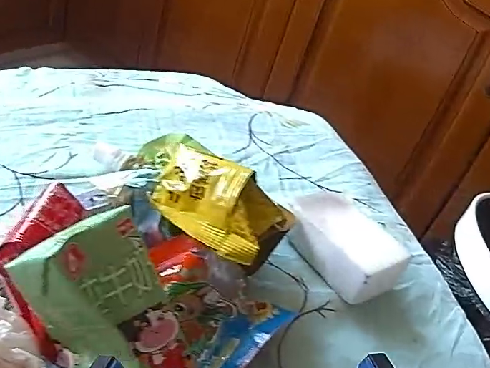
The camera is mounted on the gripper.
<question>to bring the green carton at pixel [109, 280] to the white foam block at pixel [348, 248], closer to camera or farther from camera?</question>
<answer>Farther.</answer>
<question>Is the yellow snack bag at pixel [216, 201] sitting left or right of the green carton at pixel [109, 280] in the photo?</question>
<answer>Right.</answer>
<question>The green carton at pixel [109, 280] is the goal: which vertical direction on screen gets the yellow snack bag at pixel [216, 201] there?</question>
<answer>Down.</answer>
